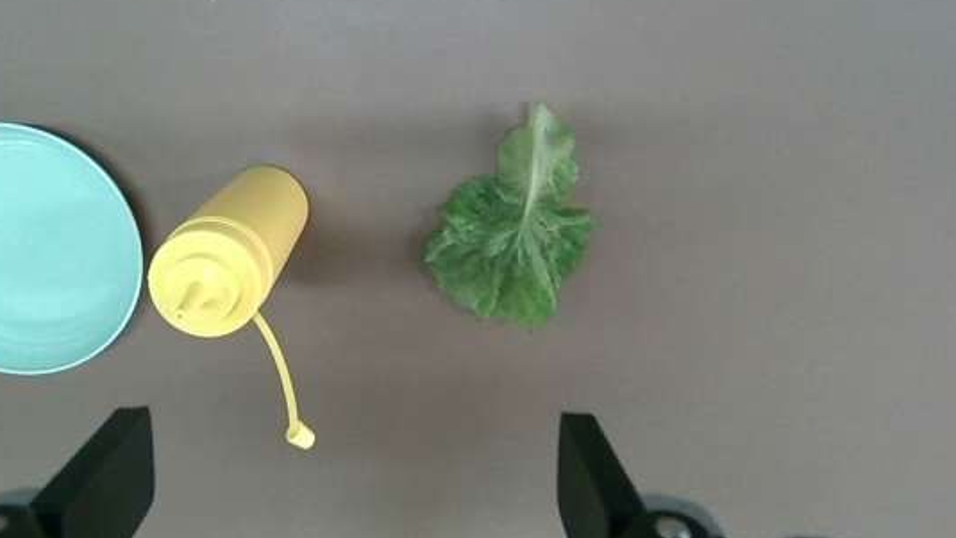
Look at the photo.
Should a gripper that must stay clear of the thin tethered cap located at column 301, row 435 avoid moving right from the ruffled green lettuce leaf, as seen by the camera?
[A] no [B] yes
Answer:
A
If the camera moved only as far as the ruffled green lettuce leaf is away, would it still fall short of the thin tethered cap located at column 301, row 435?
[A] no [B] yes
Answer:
A
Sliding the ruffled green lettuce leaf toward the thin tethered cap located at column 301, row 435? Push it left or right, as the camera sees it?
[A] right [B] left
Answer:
B
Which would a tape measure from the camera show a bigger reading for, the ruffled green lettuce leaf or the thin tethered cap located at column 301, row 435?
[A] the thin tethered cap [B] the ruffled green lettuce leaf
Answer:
B
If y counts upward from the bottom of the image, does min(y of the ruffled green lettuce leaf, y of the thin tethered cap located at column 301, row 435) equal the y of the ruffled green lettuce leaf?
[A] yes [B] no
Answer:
B
